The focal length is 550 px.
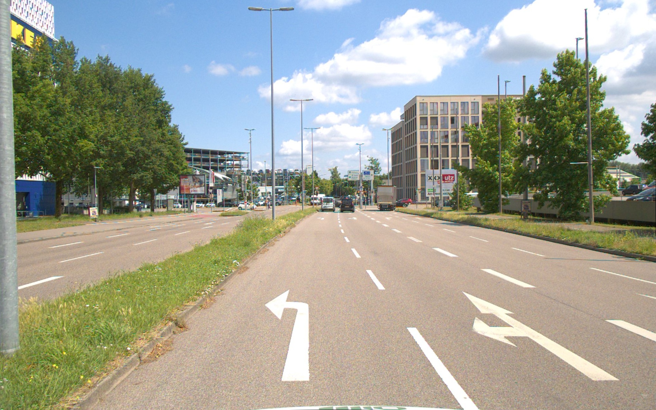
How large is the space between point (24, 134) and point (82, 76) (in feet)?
38.0

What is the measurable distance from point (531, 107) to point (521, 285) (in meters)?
29.1

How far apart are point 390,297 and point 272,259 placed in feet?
21.1

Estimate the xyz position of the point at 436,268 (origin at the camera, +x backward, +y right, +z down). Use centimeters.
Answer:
(-1353, 253, 155)

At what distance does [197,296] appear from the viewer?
8.28 meters

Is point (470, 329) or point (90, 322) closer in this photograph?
point (90, 322)

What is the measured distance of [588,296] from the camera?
31.1 feet

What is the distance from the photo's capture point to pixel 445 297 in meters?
9.21

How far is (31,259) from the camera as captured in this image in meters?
17.7

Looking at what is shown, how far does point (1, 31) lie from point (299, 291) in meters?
6.28

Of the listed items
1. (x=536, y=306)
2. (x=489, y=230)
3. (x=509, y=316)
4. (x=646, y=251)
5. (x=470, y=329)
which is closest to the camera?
(x=470, y=329)

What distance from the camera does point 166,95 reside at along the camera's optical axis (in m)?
78.6

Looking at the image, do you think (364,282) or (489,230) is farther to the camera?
(489,230)

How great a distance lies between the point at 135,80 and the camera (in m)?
74.1

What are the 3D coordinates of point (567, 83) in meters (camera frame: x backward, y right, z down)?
(-36.12, 15.33, -7.37)

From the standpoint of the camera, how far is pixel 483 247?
19839 mm

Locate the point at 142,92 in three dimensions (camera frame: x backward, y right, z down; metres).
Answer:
(-73.35, -25.36, -13.89)

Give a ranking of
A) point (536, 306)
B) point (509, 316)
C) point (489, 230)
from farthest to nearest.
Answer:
point (489, 230), point (536, 306), point (509, 316)

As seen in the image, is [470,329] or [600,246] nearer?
[470,329]

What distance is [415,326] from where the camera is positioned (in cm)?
712

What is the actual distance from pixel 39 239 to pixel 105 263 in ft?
54.7

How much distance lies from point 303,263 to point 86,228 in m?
30.0

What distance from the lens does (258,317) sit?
748cm
